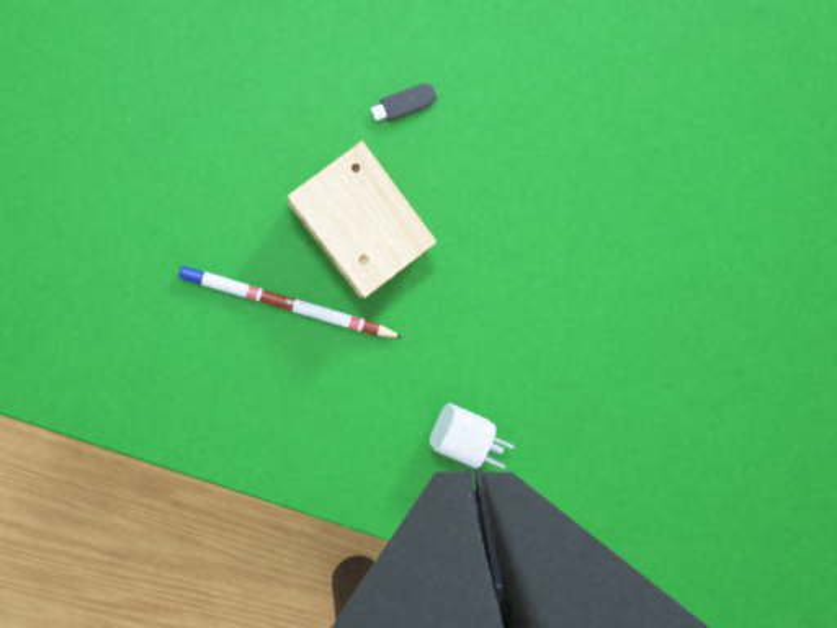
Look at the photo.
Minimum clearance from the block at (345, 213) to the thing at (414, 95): 0.022 metres
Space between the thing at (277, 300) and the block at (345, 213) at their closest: 0.012 metres
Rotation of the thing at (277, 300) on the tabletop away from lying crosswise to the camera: 17°
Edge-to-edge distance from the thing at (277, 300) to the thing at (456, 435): 0.049 metres
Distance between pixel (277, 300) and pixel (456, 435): 0.129 metres
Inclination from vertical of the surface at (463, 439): 90°
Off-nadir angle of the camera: 11°
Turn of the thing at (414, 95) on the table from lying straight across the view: 23°
